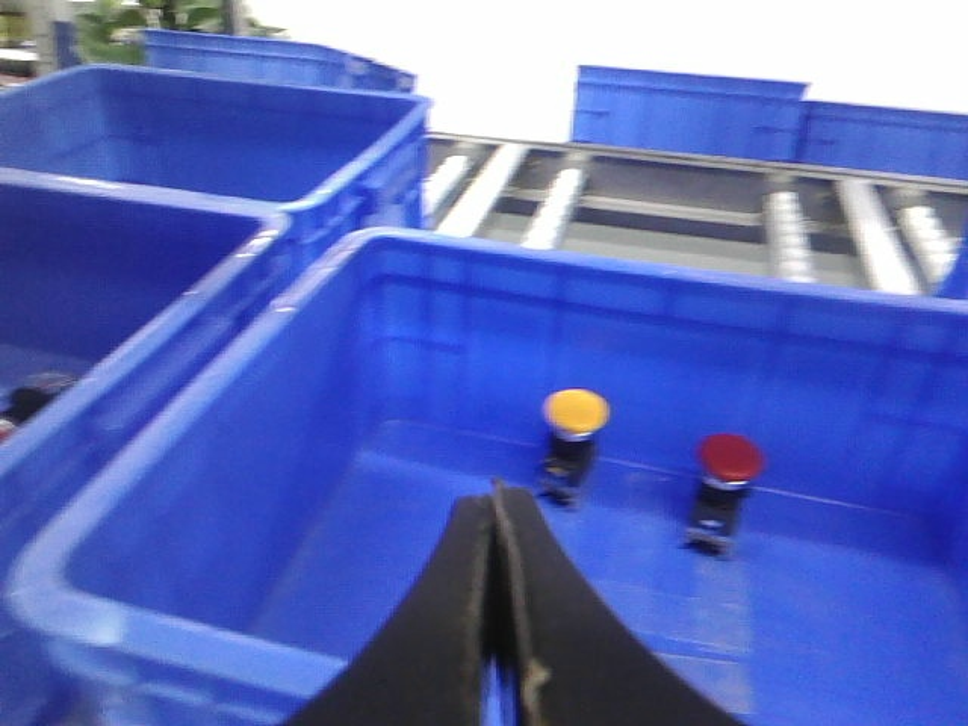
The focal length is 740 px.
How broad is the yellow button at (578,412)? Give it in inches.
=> Approx. 1.7 inches
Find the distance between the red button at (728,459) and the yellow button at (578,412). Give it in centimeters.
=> Approx. 9.5 centimeters
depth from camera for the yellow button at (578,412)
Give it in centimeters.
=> Approx. 48.5 centimeters
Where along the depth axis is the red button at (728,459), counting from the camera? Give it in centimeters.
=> Approx. 45.4 centimeters
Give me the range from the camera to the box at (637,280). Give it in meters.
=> Approx. 0.474 meters
